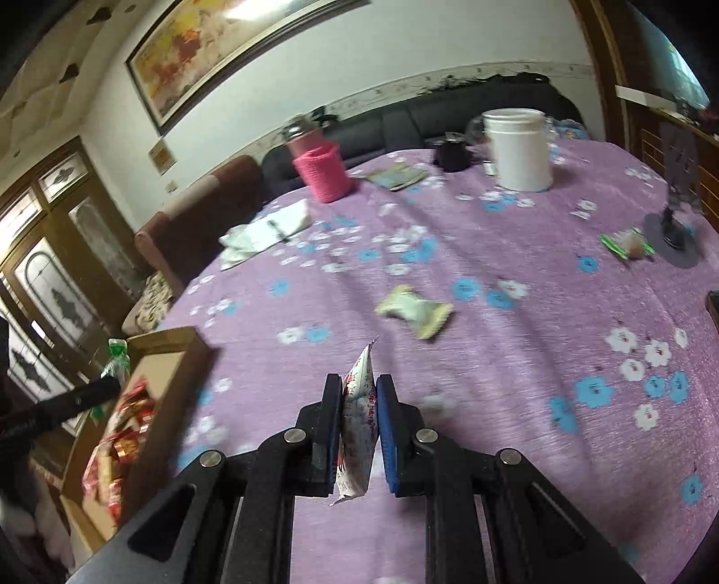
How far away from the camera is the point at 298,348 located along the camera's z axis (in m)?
0.245

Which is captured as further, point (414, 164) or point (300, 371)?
point (414, 164)

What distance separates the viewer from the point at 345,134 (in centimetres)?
123.9

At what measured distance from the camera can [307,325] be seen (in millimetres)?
262

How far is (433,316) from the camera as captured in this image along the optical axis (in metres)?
0.199

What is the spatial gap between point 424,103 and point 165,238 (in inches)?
57.08

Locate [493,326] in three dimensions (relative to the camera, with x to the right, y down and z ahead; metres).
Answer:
(0.096, 0.012, 0.175)

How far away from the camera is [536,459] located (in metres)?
0.109

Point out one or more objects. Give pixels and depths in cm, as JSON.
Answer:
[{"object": "white sachet", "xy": [358, 431], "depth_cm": 9.9}]

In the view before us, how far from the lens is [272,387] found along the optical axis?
8.79 inches

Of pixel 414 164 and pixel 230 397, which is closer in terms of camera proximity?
pixel 230 397

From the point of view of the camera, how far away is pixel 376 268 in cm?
27.8

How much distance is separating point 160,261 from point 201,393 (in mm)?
1237

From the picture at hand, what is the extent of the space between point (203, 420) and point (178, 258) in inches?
49.94

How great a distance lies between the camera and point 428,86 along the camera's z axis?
1.098 m

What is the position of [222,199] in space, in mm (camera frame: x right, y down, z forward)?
(-787, -649, 1404)

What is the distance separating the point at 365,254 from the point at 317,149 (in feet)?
0.867

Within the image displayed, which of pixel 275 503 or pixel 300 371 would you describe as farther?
pixel 300 371
